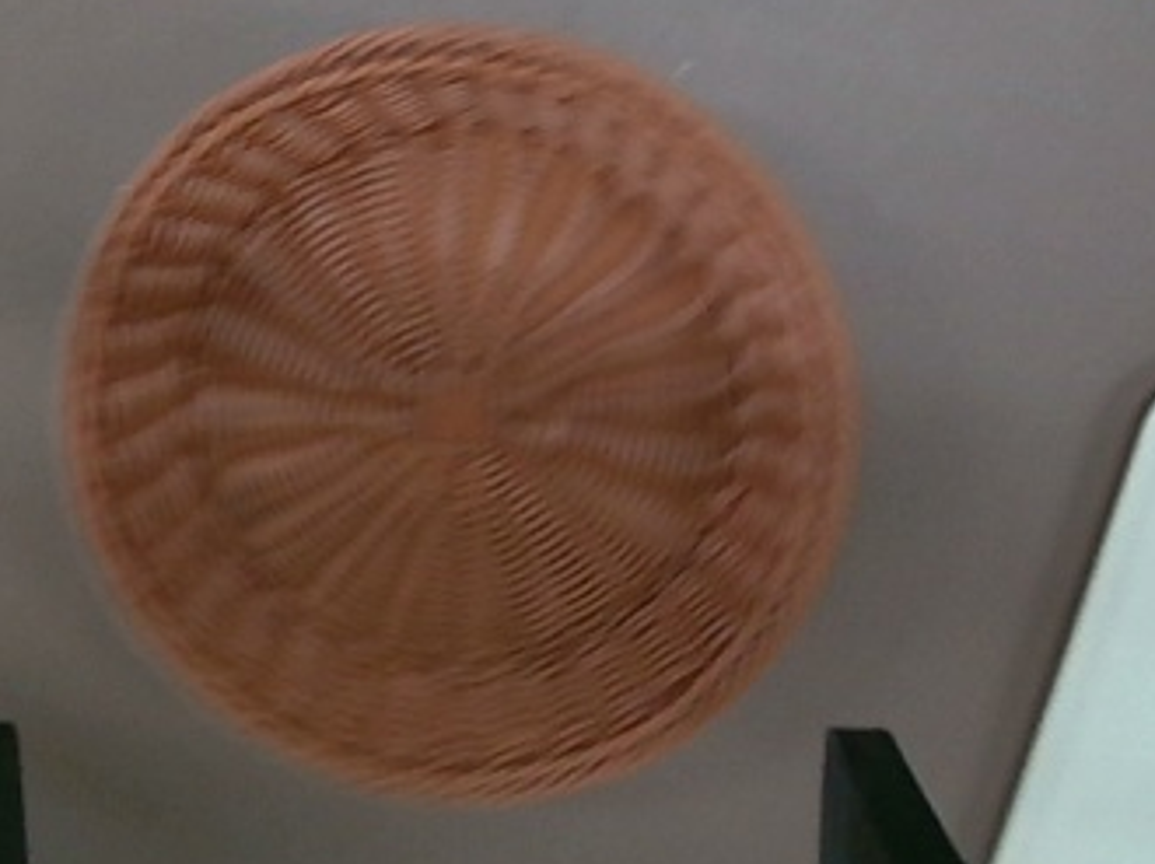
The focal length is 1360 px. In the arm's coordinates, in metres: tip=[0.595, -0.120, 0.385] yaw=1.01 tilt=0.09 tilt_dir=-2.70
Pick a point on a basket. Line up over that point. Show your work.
Basket: at (467, 397)
Spot straight below the gripper: (569, 330)
Offset right in the picture ~ -0.041 m
Offset up in the picture ~ -0.027 m
Picture right, in the arm's axes = (cos(yaw), sin(yaw)) = (cos(1.01), sin(1.01)) = (0.532, 0.847)
Picture up, in the arm's axes = (-sin(yaw), cos(yaw)) = (-0.847, 0.532)
Move = offset right * picture right + offset up * picture up = -0.041 * (0.532, 0.847) + (-0.027) * (-0.847, 0.532) = (0.001, -0.049) m
Goal = tip + move = (0.595, -0.120) + (0.001, -0.049) = (0.596, -0.169) m
Distance to move = sqrt(0.001**2 + (-0.049)**2) = 0.049 m
Lined up before moving (within 0.02 m)? 0.049 >= 0.02, so no
